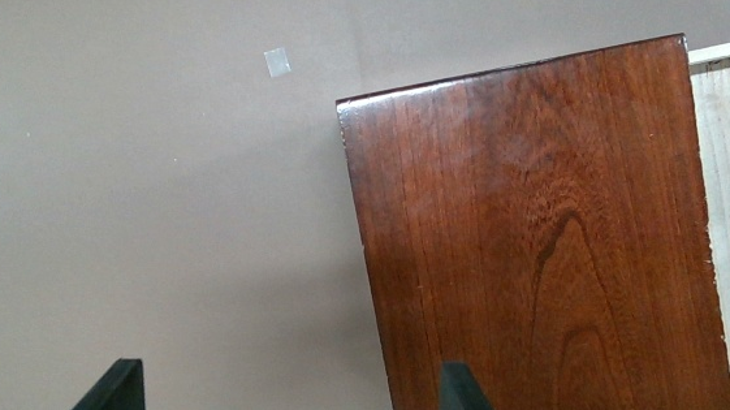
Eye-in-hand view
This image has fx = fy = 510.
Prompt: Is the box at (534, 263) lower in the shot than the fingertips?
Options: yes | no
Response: no

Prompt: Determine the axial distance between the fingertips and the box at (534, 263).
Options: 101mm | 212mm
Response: 212mm

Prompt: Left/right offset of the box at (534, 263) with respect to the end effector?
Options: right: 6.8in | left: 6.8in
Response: right: 6.8in

